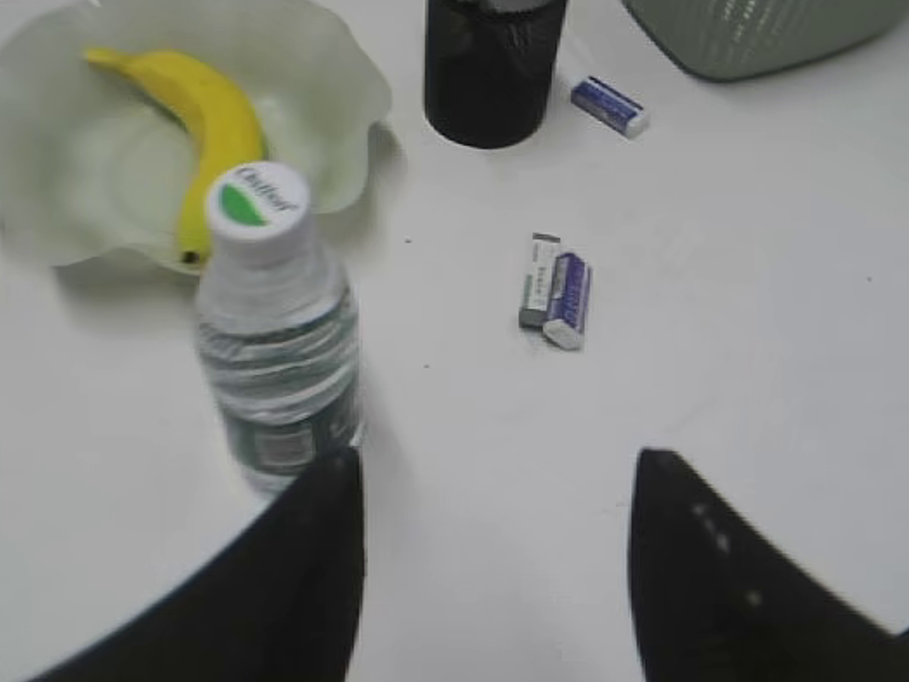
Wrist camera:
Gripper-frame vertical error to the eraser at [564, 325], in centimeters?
down: 9.7 cm
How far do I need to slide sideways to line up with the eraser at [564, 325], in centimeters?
right: 3.8 cm
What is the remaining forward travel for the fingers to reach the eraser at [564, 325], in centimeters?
28.8 cm
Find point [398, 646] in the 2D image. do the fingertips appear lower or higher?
higher
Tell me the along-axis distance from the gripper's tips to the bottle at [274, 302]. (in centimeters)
15.4 cm
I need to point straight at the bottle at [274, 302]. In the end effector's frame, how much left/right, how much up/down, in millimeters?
left: 69 mm, then down: 30 mm
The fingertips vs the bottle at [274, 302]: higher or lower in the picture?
lower
